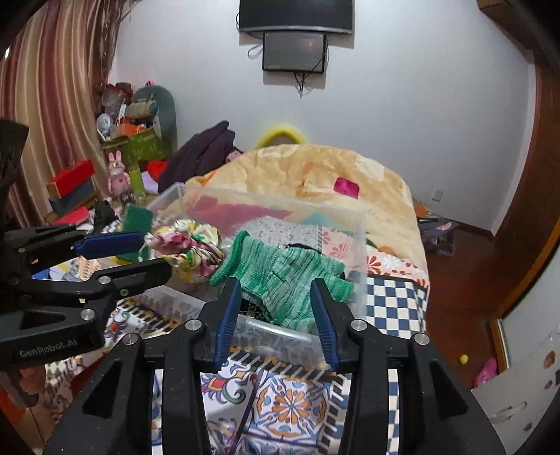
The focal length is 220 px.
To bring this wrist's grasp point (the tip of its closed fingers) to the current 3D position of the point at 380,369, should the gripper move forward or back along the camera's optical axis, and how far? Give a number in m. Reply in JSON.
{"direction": "back", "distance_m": 0.077}

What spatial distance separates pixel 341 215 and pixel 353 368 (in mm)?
194

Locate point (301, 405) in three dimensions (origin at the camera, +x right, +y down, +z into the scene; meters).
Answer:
(0.023, 0.147, 0.139)

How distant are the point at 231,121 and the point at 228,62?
1.526 feet

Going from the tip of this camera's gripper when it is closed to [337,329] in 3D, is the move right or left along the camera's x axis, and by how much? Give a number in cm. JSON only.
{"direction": "right", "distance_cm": 2.4}

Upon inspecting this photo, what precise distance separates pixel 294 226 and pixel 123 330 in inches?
9.52

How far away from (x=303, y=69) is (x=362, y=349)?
1435 millimetres

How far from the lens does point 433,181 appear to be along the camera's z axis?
1300mm

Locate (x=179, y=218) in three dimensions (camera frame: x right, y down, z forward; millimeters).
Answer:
(-137, -20, 293)

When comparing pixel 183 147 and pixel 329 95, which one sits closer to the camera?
pixel 183 147

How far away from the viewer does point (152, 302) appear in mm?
185

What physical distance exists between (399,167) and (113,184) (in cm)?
181.0

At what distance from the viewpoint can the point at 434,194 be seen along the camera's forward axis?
4.438ft

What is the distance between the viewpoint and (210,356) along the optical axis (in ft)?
0.21

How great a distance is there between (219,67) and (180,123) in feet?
1.88

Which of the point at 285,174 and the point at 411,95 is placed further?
the point at 411,95

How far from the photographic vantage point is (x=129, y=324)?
190 mm

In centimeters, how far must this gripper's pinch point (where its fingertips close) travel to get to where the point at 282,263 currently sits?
3.9

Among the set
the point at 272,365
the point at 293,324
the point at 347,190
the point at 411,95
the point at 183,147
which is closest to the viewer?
the point at 293,324

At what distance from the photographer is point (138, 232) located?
0.15 meters

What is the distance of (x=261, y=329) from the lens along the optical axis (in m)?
0.13

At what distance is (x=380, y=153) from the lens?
51.66 inches

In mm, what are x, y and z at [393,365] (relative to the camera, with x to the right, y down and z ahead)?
(46, 51, 62)

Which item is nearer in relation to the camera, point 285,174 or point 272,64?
point 285,174

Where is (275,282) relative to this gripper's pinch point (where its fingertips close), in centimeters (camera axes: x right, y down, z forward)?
(0.0, 0.1, 2.8)

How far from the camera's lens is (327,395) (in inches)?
5.70

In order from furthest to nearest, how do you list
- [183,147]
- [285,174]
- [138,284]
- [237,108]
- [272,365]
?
[237,108] > [183,147] > [285,174] > [272,365] > [138,284]
